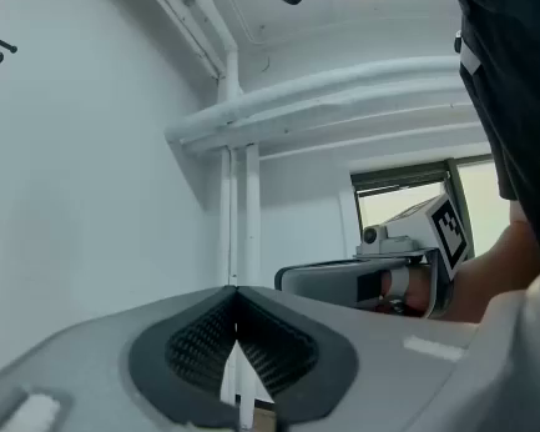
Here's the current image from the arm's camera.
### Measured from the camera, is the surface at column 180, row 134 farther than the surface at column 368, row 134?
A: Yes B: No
B: No

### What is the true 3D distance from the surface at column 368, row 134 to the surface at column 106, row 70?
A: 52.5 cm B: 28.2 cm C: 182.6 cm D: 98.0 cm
C: 182.6 cm

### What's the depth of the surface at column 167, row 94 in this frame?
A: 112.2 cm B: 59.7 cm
A: 112.2 cm

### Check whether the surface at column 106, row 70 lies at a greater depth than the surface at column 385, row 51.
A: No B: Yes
A: No

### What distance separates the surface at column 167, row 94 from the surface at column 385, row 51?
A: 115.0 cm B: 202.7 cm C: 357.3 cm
B: 202.7 cm

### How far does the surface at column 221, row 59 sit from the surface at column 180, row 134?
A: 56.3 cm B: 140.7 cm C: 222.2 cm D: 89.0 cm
D: 89.0 cm

